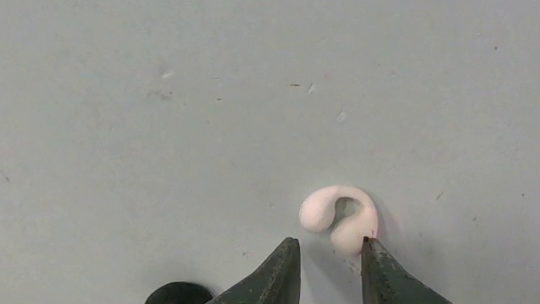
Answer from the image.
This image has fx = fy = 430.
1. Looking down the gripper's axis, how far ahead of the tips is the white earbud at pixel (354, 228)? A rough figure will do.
0.01 m in the pointing direction.
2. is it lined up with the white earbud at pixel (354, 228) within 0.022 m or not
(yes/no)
Yes.
